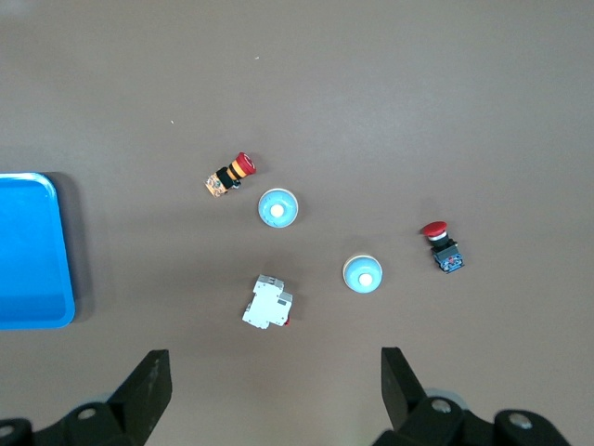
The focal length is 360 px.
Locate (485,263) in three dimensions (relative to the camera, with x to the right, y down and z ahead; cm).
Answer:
(31.0, 6.5, 59.2)

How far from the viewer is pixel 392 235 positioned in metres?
0.59

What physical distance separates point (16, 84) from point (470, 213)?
2.486ft

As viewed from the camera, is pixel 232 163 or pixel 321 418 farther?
pixel 321 418

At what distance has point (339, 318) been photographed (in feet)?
2.03

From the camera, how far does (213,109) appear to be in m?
0.57

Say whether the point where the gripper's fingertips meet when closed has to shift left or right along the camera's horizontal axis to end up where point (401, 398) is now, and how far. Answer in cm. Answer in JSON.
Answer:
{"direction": "right", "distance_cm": 4.5}

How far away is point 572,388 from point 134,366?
779 millimetres

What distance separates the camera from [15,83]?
570 mm

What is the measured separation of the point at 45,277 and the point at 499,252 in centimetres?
77.3

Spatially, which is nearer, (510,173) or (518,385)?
(510,173)

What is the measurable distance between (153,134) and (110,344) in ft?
1.25

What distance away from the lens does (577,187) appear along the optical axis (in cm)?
56.4

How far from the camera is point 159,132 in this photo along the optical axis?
1.888 feet

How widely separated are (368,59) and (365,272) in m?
0.33

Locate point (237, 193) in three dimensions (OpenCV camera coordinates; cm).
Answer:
(-10.1, -5.0, 58.9)

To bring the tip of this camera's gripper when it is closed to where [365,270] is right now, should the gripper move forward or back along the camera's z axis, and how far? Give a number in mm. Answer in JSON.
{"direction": "forward", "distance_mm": 403}

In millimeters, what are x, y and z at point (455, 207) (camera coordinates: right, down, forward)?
(252, -27, 578)

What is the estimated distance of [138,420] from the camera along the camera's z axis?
0.12 m

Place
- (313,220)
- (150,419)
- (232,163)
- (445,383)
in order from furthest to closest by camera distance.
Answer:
1. (445,383)
2. (313,220)
3. (232,163)
4. (150,419)

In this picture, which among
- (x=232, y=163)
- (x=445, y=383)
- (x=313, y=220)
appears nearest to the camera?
(x=232, y=163)

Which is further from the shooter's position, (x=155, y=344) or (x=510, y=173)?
(x=155, y=344)

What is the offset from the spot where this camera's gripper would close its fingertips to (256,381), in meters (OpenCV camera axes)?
(-0.066, 0.223, 0.482)

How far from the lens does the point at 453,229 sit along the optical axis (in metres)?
0.58

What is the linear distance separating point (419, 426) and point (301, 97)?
527mm

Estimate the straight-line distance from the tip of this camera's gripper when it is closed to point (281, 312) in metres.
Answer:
0.43

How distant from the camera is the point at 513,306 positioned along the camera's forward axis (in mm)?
603
